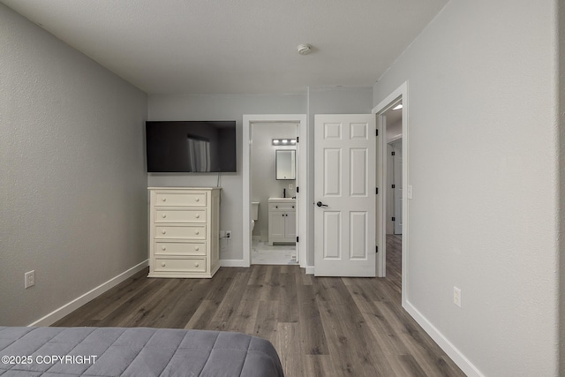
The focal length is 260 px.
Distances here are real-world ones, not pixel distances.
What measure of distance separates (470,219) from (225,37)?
7.38ft

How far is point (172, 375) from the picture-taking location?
76 cm

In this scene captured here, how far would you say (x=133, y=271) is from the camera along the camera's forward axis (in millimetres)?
3342

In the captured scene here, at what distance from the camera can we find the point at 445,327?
5.94 ft

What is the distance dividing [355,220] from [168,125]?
2735mm

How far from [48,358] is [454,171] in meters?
2.15

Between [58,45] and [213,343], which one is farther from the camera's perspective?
[58,45]

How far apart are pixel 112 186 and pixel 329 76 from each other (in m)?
2.74

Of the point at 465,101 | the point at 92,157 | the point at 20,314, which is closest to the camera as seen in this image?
the point at 465,101

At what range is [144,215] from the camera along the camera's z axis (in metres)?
3.59

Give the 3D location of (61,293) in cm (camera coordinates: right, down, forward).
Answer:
(-189, 90, 226)

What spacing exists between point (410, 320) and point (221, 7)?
2.83 metres

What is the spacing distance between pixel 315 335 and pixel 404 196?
4.66 feet

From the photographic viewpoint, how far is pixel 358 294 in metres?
2.76

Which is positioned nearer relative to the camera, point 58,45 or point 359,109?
point 58,45

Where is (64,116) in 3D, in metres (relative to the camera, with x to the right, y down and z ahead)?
(-1.90, -0.62, 2.29)

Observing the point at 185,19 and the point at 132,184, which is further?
the point at 132,184

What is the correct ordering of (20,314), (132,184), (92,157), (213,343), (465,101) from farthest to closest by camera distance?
(132,184) → (92,157) → (20,314) → (465,101) → (213,343)

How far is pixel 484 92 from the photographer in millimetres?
1453

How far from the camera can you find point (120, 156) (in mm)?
3082

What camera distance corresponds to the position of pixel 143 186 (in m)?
3.58

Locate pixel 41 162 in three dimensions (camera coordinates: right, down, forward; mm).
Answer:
(-1898, -208, 2072)

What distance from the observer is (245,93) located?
361 cm
